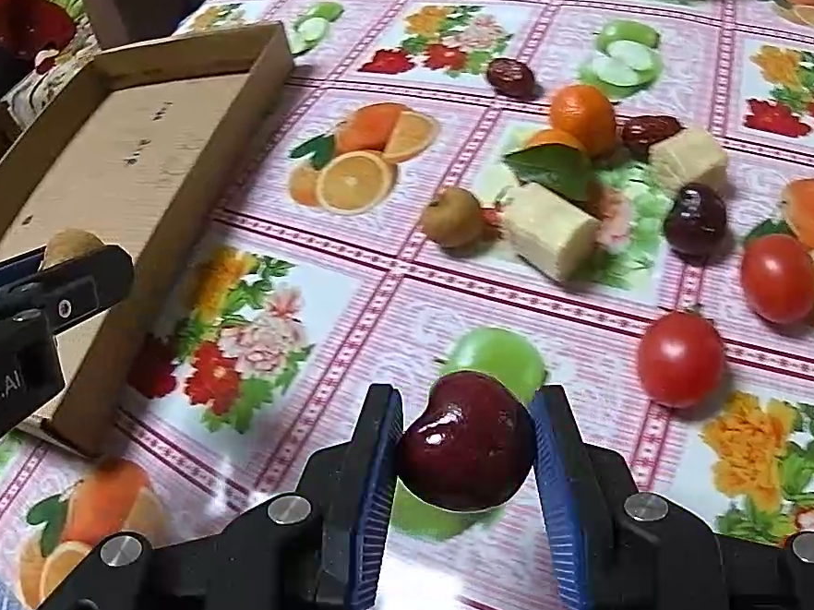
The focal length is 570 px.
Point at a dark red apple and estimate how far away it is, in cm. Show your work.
Location: (464, 455)
Opposite edges: (420, 415), (525, 480)
Span in pixels = sqrt((525 - 420)^2 + (480 - 415)^2) = 123 px
Real span ≈ 2.5 cm
Depth = focal length * real span / span in pixels = 570 * 2.5 / 123 = 11.6 cm
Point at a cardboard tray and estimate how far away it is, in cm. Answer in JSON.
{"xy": [136, 147], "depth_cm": 35.2}
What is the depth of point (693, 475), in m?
0.174
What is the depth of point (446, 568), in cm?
16.7
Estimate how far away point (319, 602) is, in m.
0.061
